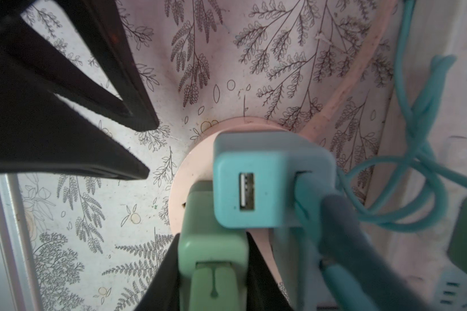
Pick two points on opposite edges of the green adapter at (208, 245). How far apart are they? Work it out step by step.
Real size: about 2.5 cm
Opposite edges: (178, 245), (248, 245)
Size in the image = 248 - 178 = 70 px
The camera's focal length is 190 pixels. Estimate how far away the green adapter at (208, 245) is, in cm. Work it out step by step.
Depth = focal length * real size / size in the image = 190 * 2.5 / 70 = 6.8 cm
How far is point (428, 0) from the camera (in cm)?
10.6
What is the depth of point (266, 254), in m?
0.108
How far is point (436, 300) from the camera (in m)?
0.121
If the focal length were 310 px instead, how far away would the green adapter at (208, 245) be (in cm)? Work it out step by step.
Depth = focal length * real size / size in the image = 310 * 2.5 / 70 = 11.1 cm
